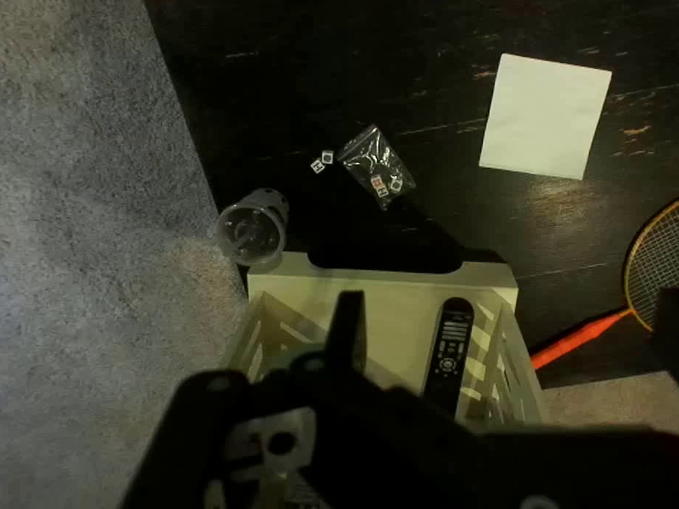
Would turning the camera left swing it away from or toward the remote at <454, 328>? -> Away from.
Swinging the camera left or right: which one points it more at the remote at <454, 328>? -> Right.
